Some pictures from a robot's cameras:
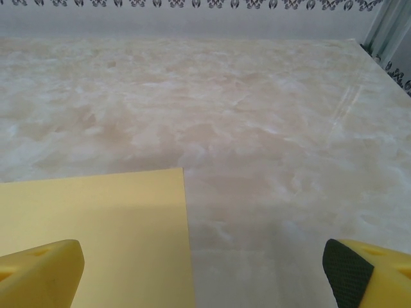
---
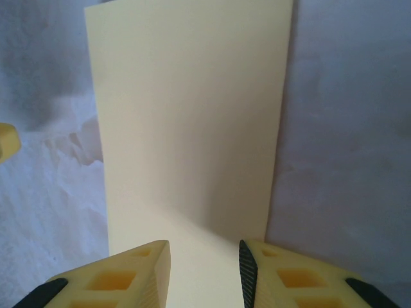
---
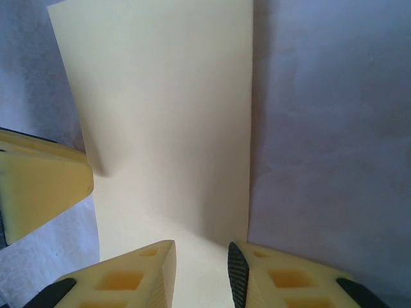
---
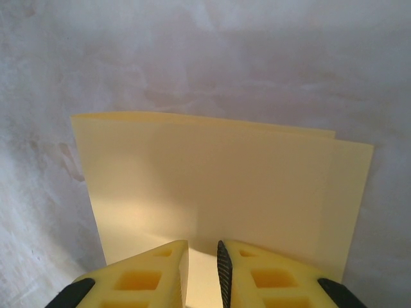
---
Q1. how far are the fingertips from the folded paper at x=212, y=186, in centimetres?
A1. about 2.7 centimeters

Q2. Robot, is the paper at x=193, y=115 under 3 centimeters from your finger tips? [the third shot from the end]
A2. no

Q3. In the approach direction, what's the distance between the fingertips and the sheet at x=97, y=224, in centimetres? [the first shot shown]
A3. about 7.5 centimeters

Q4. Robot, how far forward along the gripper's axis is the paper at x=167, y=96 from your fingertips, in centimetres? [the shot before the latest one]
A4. about 2.8 centimeters

